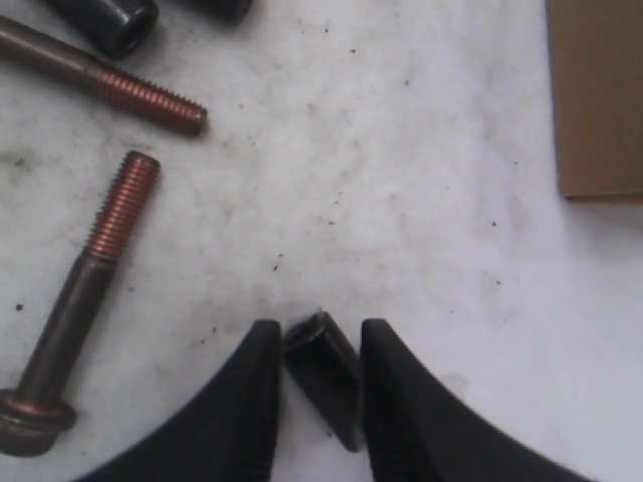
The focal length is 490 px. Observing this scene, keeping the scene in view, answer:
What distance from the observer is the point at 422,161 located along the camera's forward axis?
5.96 inches

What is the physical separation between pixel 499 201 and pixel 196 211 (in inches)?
3.70

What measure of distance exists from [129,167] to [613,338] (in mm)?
162

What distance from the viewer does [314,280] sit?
14.3cm

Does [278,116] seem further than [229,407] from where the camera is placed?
Yes

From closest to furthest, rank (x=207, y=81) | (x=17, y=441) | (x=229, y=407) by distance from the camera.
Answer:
(x=229, y=407) < (x=17, y=441) < (x=207, y=81)

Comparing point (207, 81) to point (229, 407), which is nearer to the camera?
point (229, 407)

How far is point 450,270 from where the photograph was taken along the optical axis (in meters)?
0.153

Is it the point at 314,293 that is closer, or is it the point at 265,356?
the point at 265,356

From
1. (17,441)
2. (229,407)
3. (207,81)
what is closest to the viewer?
(229,407)

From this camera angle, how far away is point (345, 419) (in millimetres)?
132

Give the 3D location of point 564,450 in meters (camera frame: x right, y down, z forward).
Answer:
(0.079, 0.076, 0.162)

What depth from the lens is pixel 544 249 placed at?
16.2 centimetres

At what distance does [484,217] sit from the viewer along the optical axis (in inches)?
6.16

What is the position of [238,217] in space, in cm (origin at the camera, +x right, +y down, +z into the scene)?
(-2.3, 0.0, 13.8)

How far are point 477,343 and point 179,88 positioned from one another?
0.117 metres

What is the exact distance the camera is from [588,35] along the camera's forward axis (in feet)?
0.471

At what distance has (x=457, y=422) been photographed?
75mm

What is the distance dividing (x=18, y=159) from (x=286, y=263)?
0.073 m

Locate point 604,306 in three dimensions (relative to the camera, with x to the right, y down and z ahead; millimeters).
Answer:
(95, 30, 167)

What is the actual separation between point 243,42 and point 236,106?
0.059 feet

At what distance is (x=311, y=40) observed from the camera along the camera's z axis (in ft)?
0.469

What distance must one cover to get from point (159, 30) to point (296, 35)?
3.8 cm
